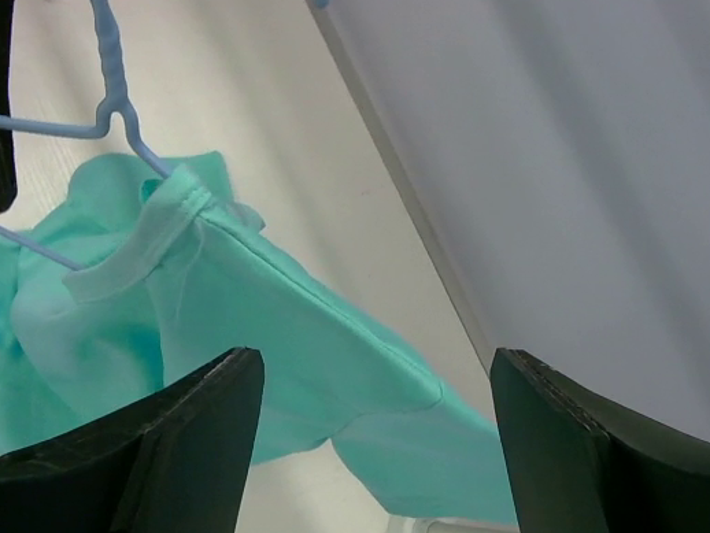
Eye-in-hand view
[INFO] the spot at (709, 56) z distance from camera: 40.0 cm
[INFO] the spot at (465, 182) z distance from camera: 62.6 cm
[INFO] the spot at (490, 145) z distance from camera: 58.3 cm
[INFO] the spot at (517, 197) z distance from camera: 57.7 cm
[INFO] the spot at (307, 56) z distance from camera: 66.4 cm
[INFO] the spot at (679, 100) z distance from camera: 42.6 cm
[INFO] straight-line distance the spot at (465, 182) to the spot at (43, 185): 42.8 cm
